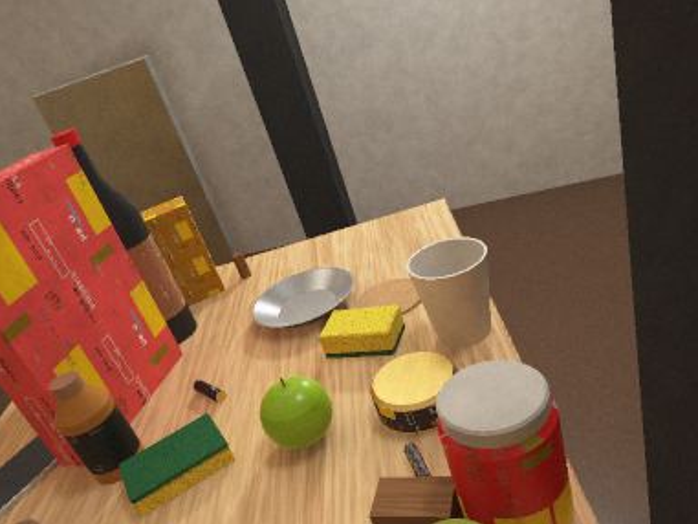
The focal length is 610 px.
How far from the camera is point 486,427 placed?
36.2cm

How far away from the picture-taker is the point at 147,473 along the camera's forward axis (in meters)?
0.57

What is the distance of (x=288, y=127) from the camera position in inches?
84.74

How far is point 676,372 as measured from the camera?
1.00 metres

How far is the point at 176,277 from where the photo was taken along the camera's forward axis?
92.5 centimetres

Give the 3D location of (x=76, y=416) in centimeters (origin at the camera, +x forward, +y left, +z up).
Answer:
(58.1, 26.5, -15.1)

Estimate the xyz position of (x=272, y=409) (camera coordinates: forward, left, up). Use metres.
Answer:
(0.549, 0.071, -0.135)

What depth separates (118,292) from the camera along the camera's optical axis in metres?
0.72

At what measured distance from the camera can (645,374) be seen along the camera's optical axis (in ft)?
3.79

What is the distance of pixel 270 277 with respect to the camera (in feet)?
3.11

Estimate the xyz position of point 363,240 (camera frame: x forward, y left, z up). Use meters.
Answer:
(0.963, -0.023, 0.031)

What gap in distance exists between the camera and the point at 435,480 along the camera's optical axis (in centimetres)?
44.0
